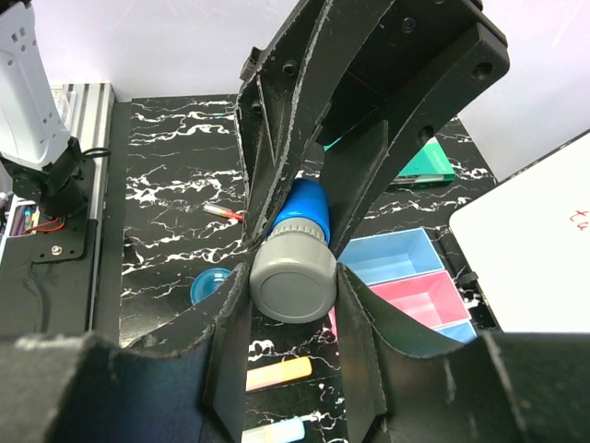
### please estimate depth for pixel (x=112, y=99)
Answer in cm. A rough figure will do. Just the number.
74

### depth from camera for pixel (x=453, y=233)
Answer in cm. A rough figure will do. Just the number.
62

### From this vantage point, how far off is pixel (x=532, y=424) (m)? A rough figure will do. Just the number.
0.03

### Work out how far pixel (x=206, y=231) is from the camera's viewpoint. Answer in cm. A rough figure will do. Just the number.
58

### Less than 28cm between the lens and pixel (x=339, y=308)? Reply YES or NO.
YES

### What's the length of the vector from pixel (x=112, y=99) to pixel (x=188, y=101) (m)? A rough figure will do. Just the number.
0.16

